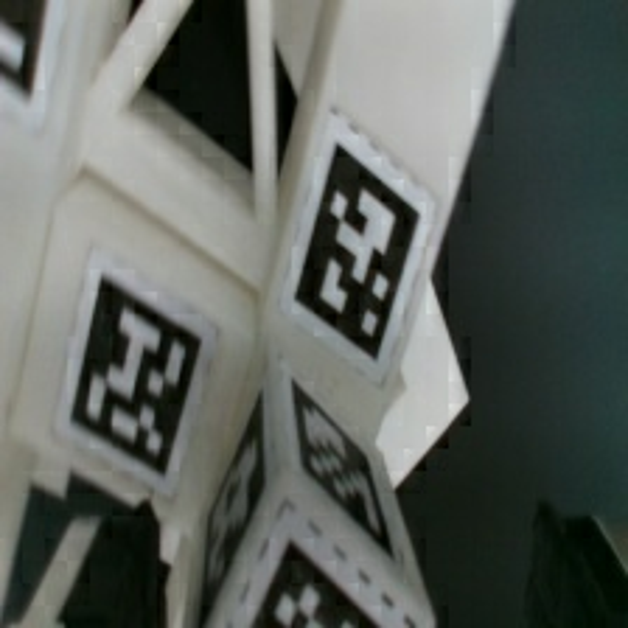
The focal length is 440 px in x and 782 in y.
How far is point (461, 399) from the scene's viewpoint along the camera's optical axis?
18.7 centimetres

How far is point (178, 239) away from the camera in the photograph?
9.6 centimetres

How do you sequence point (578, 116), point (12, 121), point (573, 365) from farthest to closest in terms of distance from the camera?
point (573, 365) → point (578, 116) → point (12, 121)

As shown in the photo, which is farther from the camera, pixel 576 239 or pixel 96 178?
pixel 576 239

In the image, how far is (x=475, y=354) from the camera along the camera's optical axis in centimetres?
21.2

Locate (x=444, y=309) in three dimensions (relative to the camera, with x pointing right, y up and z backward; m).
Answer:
(0.058, 0.000, -0.204)

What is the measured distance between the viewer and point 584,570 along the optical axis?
74 millimetres

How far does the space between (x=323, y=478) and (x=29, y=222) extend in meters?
0.063

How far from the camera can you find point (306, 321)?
9.7 cm

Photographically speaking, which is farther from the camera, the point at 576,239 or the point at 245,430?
the point at 576,239

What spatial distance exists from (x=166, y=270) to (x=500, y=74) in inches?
5.97

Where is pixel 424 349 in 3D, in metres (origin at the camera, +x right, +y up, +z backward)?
(0.043, -0.009, -0.181)

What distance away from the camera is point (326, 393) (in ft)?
0.330

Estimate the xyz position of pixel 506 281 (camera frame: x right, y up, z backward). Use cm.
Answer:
(8.7, 0.7, -20.6)

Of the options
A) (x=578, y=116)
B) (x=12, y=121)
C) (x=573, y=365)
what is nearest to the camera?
(x=12, y=121)

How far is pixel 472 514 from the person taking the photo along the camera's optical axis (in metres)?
0.232

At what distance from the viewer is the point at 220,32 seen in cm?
16.4

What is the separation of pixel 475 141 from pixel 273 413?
0.468ft

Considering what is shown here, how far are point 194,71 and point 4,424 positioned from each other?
0.326ft

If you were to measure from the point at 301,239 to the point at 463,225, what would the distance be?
0.409ft

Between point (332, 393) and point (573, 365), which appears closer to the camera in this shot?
point (332, 393)

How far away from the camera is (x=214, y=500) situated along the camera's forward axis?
94 mm

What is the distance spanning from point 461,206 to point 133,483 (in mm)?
149
